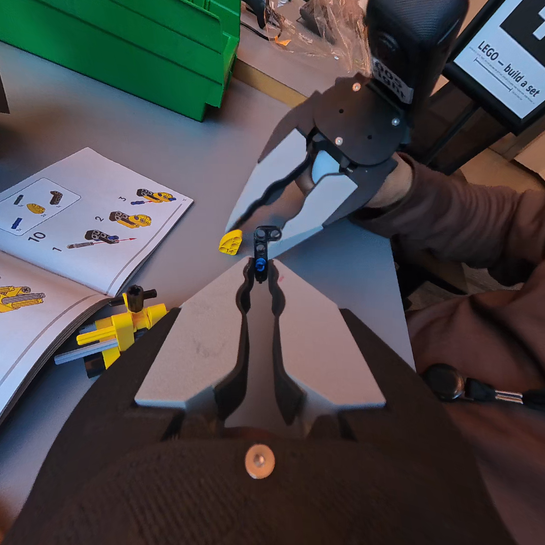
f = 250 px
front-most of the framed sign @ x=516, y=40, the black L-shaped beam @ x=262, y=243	The black L-shaped beam
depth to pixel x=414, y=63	14 cm
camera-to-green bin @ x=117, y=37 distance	26 cm
